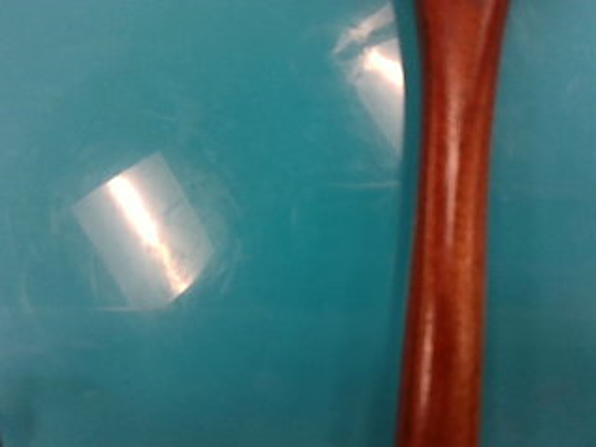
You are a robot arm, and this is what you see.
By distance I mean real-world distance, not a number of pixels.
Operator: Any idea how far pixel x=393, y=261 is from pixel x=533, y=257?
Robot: 0.7 in
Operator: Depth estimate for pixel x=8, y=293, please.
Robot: 3.0 in
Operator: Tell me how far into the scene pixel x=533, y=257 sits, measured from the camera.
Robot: 3.0 in
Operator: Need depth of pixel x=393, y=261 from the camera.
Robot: 3.0 in
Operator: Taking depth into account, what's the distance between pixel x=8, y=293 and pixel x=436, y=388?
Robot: 2.2 in
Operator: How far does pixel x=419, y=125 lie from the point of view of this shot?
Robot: 3.0 in
